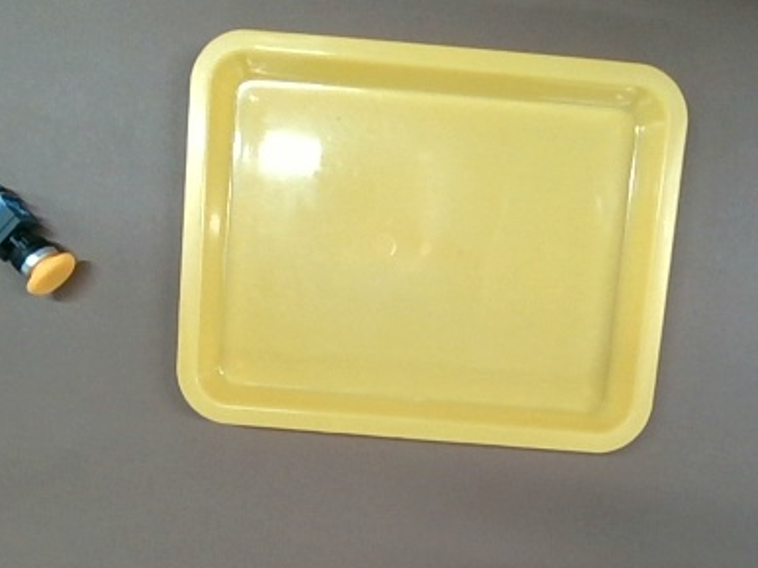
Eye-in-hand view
lens-to-yellow tray near (427, 236) distance = 0.542 meters
width of the yellow tray near (427, 236) = 0.335 meters
